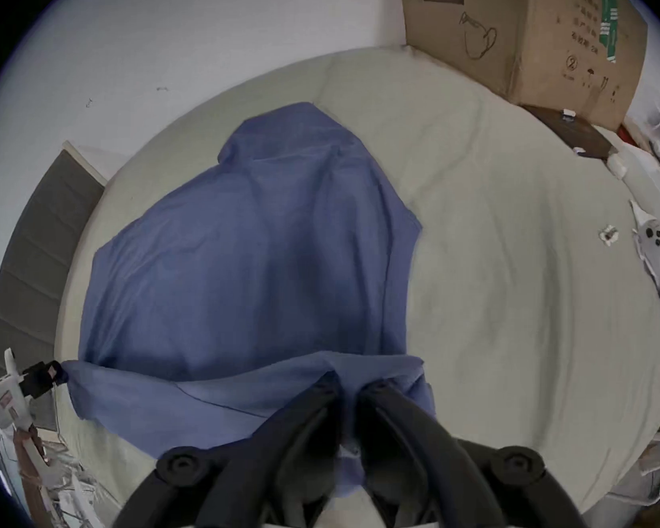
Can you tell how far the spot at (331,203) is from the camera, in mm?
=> Roughly 218 millimeters
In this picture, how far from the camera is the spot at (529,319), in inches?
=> Roughly 5.0 inches
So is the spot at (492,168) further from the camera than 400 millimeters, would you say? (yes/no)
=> No
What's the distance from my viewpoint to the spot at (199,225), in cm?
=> Roughly 26.6 centimeters
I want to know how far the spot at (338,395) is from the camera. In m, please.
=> Roughly 0.084 meters
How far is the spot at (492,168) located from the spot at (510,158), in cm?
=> Roughly 4.2 centimeters
